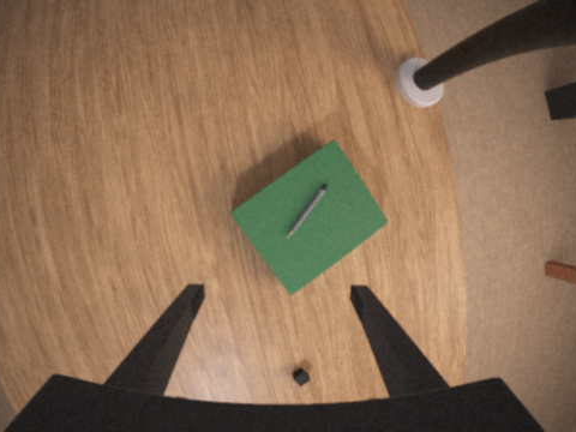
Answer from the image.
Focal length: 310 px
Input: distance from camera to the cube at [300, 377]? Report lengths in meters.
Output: 0.475m
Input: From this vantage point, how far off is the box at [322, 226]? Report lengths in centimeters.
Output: 43.5cm
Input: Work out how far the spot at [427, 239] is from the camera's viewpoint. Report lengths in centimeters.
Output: 50.9cm
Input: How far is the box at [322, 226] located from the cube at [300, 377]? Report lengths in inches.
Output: 10.2in
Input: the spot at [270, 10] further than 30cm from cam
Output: Yep
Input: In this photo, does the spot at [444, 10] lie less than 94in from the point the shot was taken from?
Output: Yep
